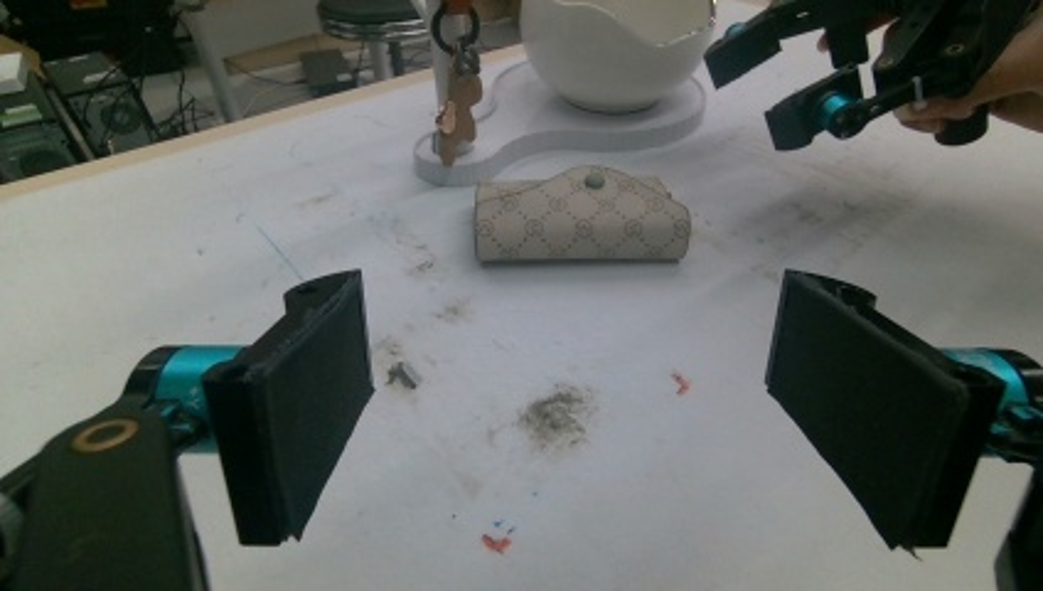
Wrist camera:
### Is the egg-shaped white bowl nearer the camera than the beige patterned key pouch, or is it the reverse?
beige patterned key pouch

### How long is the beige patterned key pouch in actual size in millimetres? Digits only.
105

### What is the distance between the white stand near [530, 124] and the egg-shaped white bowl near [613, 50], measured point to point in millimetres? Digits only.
74

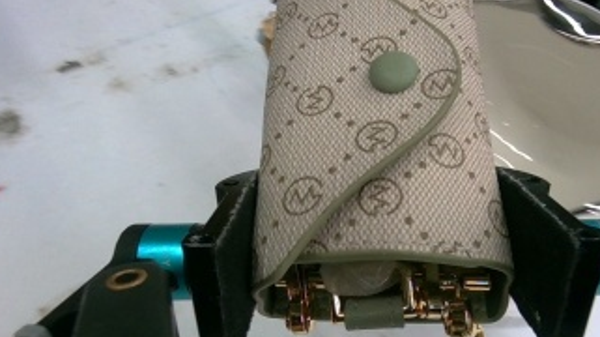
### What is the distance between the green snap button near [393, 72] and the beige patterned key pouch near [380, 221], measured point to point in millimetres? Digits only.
34

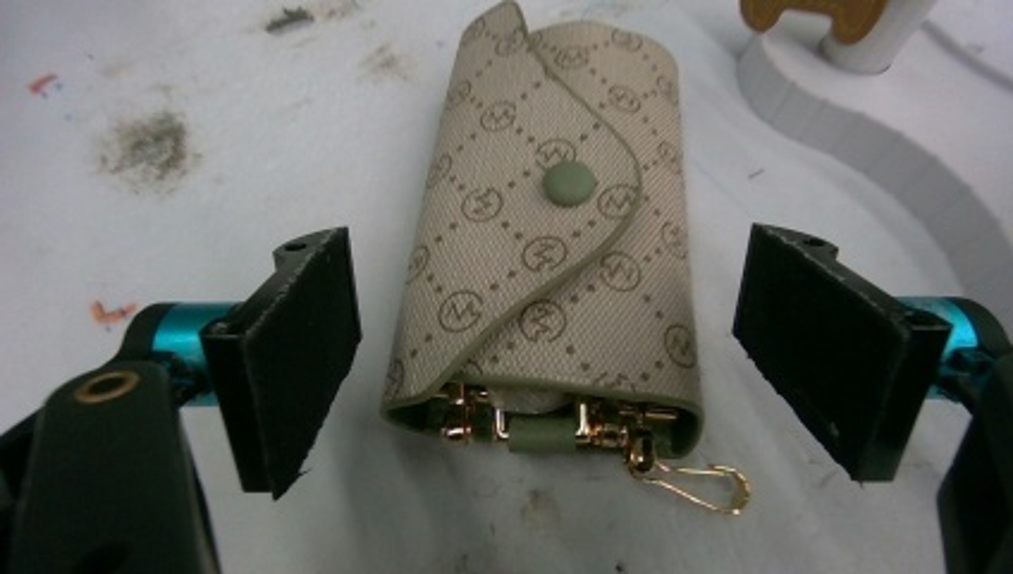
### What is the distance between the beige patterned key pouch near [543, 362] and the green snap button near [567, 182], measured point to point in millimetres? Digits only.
35

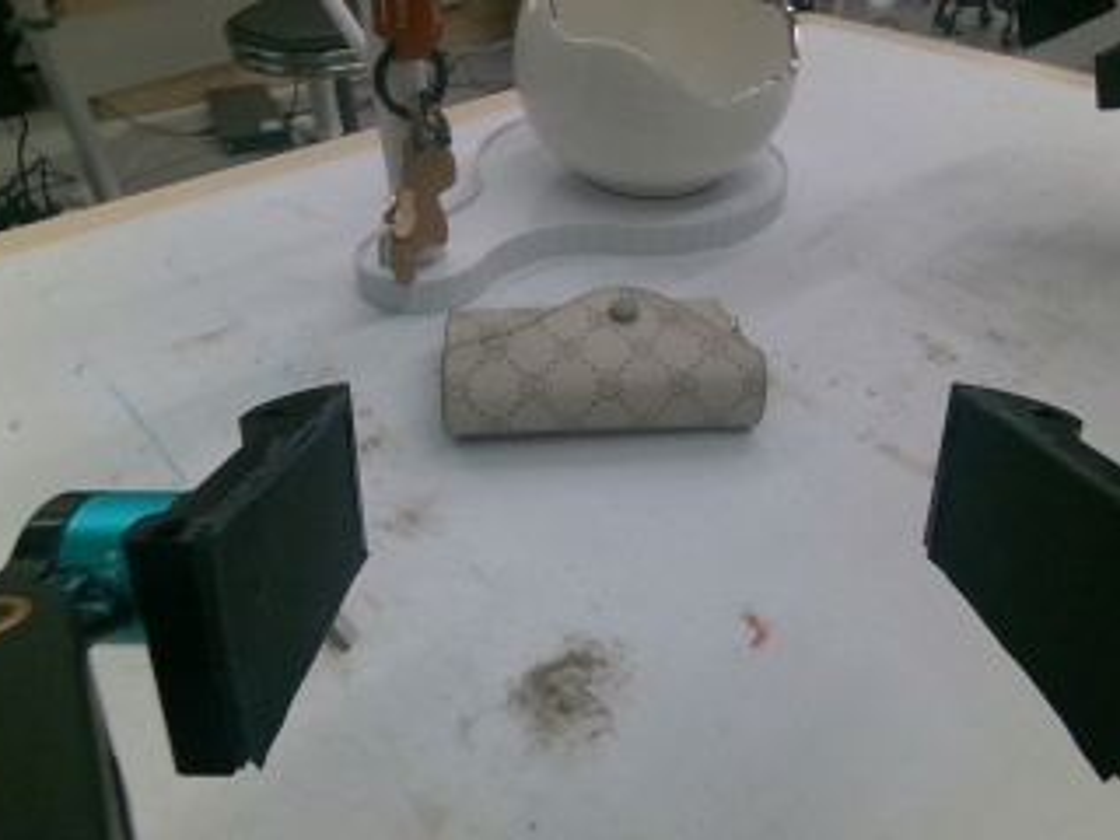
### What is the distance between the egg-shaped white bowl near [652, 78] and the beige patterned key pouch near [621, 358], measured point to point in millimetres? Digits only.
138

